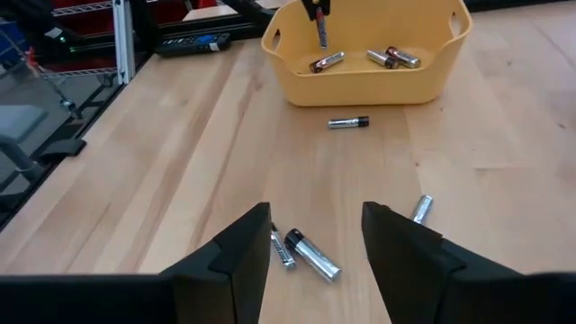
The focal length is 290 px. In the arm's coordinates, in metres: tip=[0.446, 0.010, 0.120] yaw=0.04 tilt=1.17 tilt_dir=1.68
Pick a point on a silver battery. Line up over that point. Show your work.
Silver battery: pixel (425, 202)
Spot straight below the gripper: (338, 321)
Error right in the image ≈ 0.079 m
Error up in the image ≈ 0.080 m
Image right, in the arm's axes = (cos(yaw), sin(yaw)) = (cos(0.04), sin(0.04)) = (0.999, 0.040)
Image up, in the arm's axes = (-sin(yaw), cos(yaw)) = (-0.040, 0.999)
Move = error right × image right + error up × image up = 0.079 × (0.999, 0.040) + 0.080 × (-0.040, 0.999) = (0.076, 0.083) m
New position = tip + move = (0.446, 0.010) + (0.076, 0.083) = (0.522, 0.093) m
Distance to move = √(0.076² + 0.083²) = 0.113 m
Lined up before the move (within 0.02 m)? 0.113 ≥ 0.02, so no
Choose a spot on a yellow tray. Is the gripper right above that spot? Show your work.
Yellow tray: pixel (410, 25)
Spot straight below the gripper: (338, 321)
Error right in the image ≈ 0.133 m
Error up in the image ≈ 0.317 m
Image right, in the arm's axes = (cos(yaw), sin(yaw)) = (cos(0.04), sin(0.04)) = (0.999, 0.040)
Image up, in the arm's axes = (-sin(yaw), cos(yaw)) = (-0.040, 0.999)
Move = error right × image right + error up × image up = 0.133 × (0.999, 0.040) + 0.317 × (-0.040, 0.999) = (0.120, 0.322) m
New position = tip + move = (0.446, 0.010) + (0.120, 0.322) = (0.566, 0.332) m
Distance to move = √(0.120² + 0.322²) = 0.344 m
Lined up (within 0.02 m)? 0.344 ≥ 0.02, so no
